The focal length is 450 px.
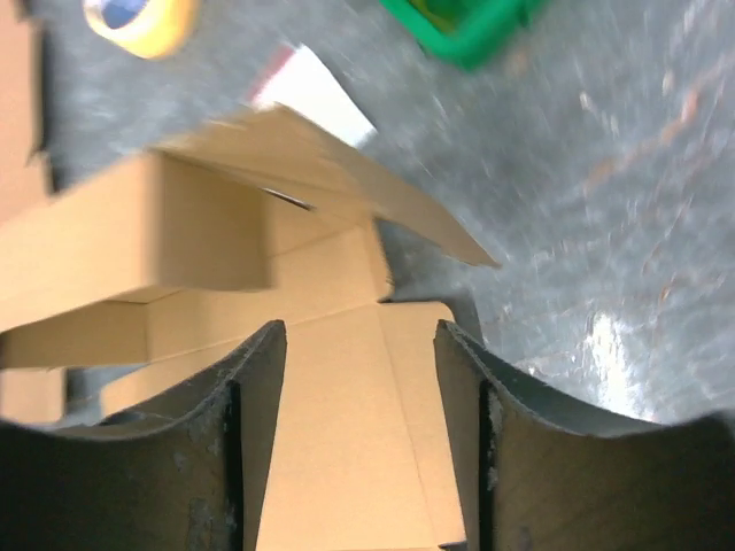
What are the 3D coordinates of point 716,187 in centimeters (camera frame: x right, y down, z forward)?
(21.4, -5.4, 27.1)

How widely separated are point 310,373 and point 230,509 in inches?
11.28

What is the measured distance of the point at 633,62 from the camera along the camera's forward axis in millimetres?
291

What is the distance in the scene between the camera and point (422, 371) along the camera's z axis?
13.22 inches

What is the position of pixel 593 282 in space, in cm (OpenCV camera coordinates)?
(15.0, 0.4, 29.5)

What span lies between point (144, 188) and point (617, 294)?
27.9 centimetres

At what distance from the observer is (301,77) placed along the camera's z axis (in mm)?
373

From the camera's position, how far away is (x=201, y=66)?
1.435 ft

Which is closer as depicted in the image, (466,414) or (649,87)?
(466,414)

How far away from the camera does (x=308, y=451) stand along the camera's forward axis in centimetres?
37.0

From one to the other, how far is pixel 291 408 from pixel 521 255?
22.2cm

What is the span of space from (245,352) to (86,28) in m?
0.57

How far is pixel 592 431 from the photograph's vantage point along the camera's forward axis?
0.06 metres

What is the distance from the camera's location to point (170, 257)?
176 mm

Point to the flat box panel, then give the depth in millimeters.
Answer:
(345, 448), 357 millimeters

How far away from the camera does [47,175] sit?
0.52m

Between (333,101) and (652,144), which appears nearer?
(652,144)

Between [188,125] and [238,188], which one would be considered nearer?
[238,188]
